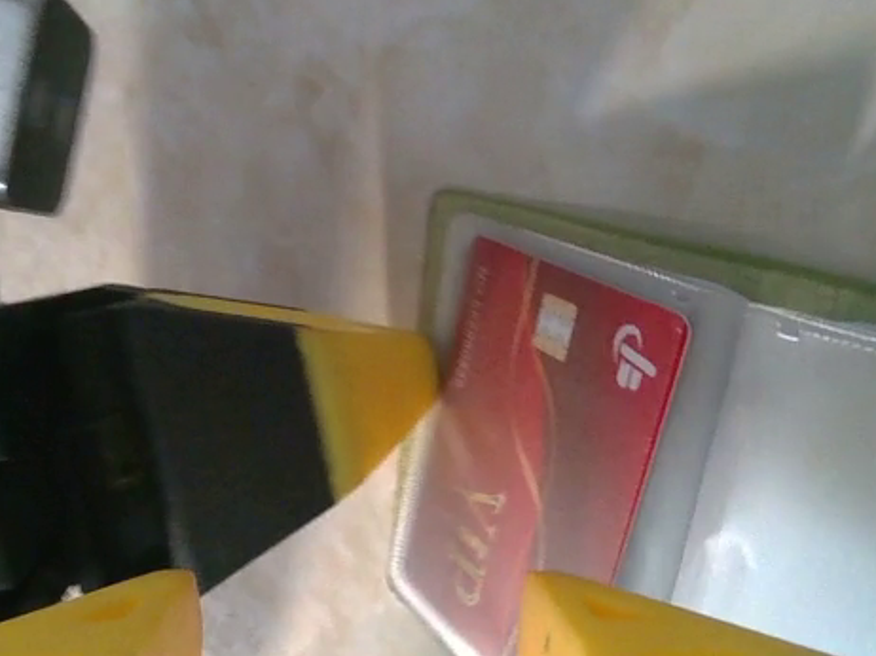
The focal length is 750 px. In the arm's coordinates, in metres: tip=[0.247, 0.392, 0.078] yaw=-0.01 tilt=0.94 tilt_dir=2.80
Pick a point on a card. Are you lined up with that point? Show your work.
Card: at (567, 414)
Spot straight below the gripper: (626, 491)
Offset right in the image ≈ -0.013 m
Offset up in the image ≈ 0.011 m
Image right, in the arm's axes = (cos(yaw), sin(yaw)) = (cos(-0.01), sin(-0.01)) = (1.000, -0.010)
Image up, in the arm's axes = (-sin(yaw), cos(yaw)) = (0.010, 1.000)
Move = offset right * image right + offset up * image up = -0.013 * (1.000, -0.010) + 0.011 * (0.010, 1.000) = (-0.013, 0.011) m
New position = tip + move = (0.247, 0.392) + (-0.013, 0.011) = (0.234, 0.403) m
Length of the move = sqrt((-0.013)^2 + 0.011^2) = 0.017 m
Lined up (within 0.02 m)? 0.017 < 0.02, so yes
